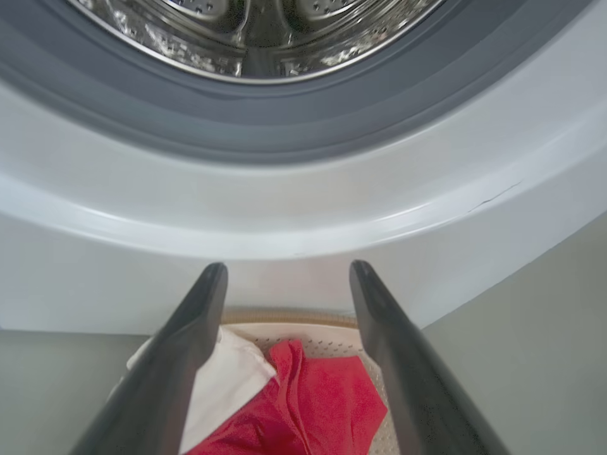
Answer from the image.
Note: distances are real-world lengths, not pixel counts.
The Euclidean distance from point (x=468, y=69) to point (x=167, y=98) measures 168 mm.
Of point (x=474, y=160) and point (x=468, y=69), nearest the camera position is point (x=468, y=69).
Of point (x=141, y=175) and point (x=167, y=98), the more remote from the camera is point (x=141, y=175).
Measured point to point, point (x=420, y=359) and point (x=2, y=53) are 219 mm apart.
